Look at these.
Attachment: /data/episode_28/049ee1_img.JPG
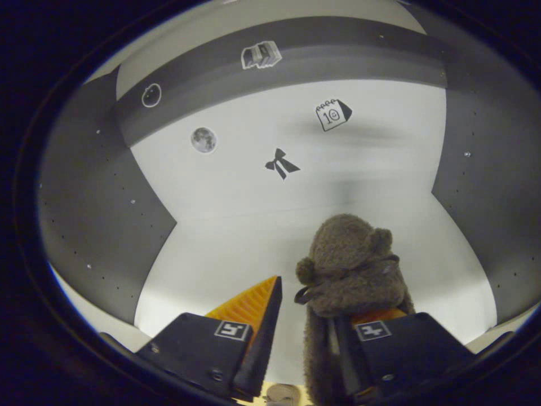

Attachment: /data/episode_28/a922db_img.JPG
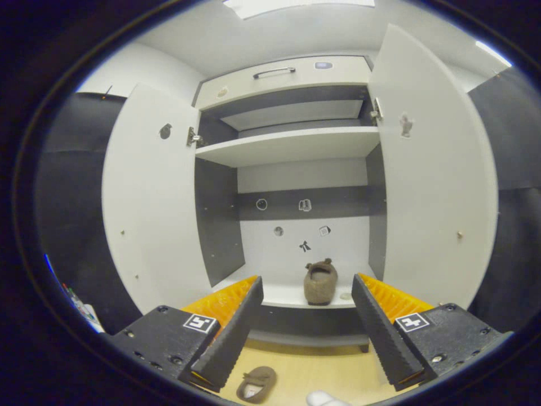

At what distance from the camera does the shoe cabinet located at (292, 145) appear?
about 17.5 inches
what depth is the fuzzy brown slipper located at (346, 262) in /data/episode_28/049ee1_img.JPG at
about 3.9 inches
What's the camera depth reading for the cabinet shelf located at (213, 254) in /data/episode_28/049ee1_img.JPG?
about 10.1 inches
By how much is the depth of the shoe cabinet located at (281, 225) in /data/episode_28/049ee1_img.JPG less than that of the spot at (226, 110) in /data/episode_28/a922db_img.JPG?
7.6 inches
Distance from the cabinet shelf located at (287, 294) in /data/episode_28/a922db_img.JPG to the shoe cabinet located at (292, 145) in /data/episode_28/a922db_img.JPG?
about 17.8 inches
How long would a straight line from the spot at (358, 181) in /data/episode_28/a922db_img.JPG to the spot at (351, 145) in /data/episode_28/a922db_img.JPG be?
about 7.8 inches
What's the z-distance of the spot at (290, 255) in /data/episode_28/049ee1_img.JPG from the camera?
about 8.8 inches
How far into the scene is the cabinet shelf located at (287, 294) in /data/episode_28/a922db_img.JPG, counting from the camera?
about 17.0 inches
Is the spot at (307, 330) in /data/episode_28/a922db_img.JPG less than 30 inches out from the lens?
yes
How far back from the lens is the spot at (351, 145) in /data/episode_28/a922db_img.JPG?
about 16.8 inches
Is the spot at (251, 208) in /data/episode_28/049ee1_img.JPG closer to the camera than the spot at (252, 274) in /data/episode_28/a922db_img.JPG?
yes
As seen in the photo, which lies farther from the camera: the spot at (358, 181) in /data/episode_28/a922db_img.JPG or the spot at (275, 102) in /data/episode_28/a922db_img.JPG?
the spot at (358, 181) in /data/episode_28/a922db_img.JPG
